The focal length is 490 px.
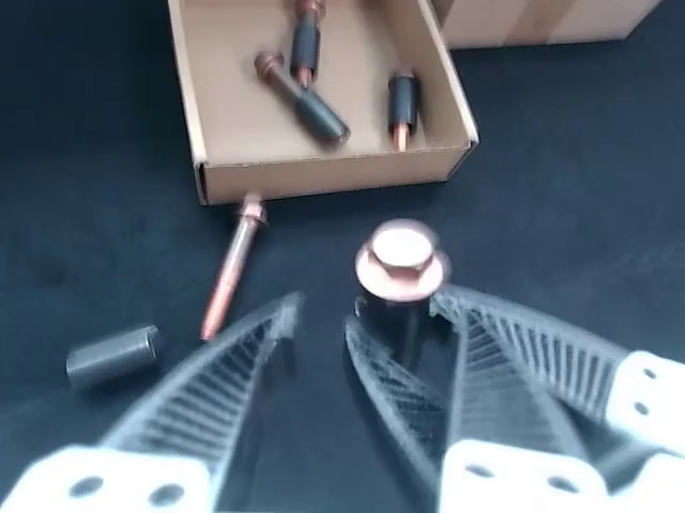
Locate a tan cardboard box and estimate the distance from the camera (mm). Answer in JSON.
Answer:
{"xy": [332, 177], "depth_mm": 250}

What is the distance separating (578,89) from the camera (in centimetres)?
34.8

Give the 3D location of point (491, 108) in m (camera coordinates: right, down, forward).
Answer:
(0.102, -0.089, 0.314)

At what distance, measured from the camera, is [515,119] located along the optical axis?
319mm

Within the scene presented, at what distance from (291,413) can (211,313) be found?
5.9cm

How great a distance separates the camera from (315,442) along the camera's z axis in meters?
0.223

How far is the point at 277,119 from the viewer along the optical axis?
0.263m

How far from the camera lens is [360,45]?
294 mm

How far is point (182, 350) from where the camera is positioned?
0.711ft

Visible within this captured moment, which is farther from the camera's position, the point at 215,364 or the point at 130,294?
the point at 130,294

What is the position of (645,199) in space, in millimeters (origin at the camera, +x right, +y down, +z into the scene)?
(209, -31, 326)

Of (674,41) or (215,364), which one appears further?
(674,41)

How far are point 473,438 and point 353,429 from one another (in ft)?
0.518

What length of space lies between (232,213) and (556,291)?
18.8cm

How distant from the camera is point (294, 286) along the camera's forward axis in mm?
242

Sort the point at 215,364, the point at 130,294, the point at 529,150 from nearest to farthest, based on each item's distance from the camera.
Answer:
the point at 215,364, the point at 130,294, the point at 529,150

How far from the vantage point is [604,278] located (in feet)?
0.961

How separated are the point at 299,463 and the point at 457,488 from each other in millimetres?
164
